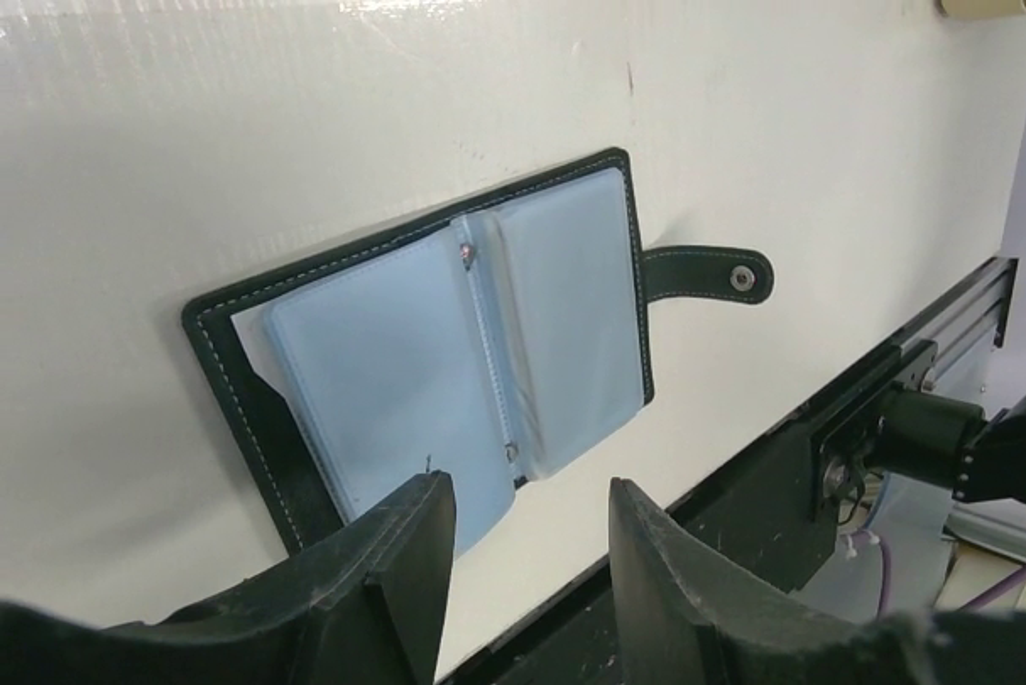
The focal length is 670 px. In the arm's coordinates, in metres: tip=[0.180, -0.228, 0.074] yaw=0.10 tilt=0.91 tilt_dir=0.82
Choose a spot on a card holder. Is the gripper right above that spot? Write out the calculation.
Card holder: at (467, 342)
Where the gripper would land: (387, 419)
Error right in the picture: about 0.030 m
Error up in the picture: about 0.016 m
Picture right, in the arm's axes = (cos(yaw), sin(yaw)) = (cos(0.10), sin(0.10)) = (0.995, 0.100)
Picture up, in the arm's axes = (-sin(yaw), cos(yaw)) = (-0.100, 0.995)
Move = error right * picture right + error up * picture up = 0.030 * (0.995, 0.100) + 0.016 * (-0.100, 0.995) = (0.028, 0.019) m
New position = tip + move = (0.180, -0.228) + (0.028, 0.019) = (0.208, -0.209) m
Distance to move = sqrt(0.028^2 + 0.019^2) = 0.034 m
Lined up (within 0.02 m)? 0.034 >= 0.02, so no
